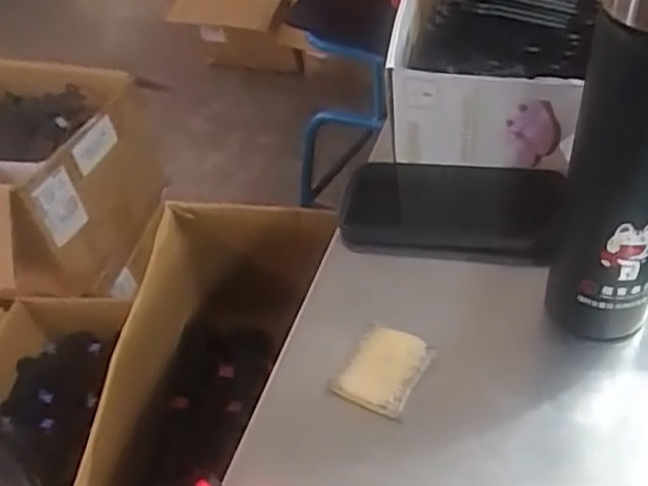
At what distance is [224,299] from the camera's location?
38.93 inches

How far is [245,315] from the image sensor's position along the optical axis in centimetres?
99.0

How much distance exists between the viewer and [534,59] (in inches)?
18.94

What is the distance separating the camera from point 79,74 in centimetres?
125.6

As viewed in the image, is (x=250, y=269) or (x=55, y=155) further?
(x=55, y=155)

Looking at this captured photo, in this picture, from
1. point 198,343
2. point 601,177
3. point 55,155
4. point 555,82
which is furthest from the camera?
point 55,155

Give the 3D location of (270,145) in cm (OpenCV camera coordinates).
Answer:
(-12.8, -24.1, 178.4)

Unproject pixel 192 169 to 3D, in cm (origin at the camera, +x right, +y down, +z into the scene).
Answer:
(-31.5, -17.5, 175.7)

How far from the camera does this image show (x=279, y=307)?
97.2cm

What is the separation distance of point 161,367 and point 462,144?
21.71 inches

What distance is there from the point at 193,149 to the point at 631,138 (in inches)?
62.01

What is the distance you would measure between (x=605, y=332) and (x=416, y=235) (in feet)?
0.484

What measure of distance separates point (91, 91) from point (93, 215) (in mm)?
222

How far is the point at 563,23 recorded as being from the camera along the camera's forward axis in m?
0.482

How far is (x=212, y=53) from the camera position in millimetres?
2212

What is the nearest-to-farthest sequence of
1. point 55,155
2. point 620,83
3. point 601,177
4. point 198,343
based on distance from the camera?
point 620,83
point 601,177
point 198,343
point 55,155

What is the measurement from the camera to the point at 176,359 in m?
0.902

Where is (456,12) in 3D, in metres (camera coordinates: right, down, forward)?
(0.095, -0.163, 0.496)

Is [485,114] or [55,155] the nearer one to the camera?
[485,114]

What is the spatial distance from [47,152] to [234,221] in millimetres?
443

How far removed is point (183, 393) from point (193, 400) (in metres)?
0.016

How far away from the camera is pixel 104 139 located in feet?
3.814

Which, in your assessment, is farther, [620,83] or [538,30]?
[538,30]
